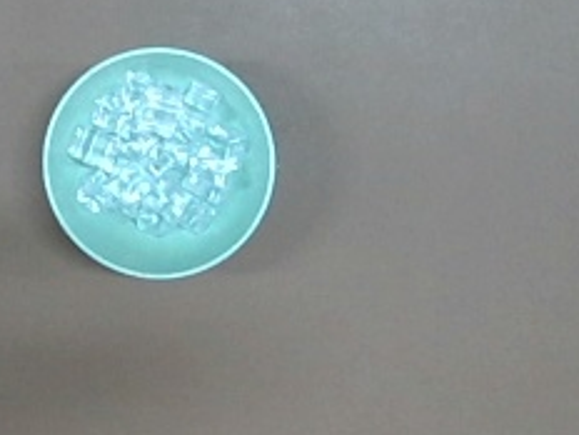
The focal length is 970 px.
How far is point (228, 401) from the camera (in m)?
0.637
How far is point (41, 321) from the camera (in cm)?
62.2
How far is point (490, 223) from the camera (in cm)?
63.2
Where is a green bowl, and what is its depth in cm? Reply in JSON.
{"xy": [153, 256], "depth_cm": 58.7}
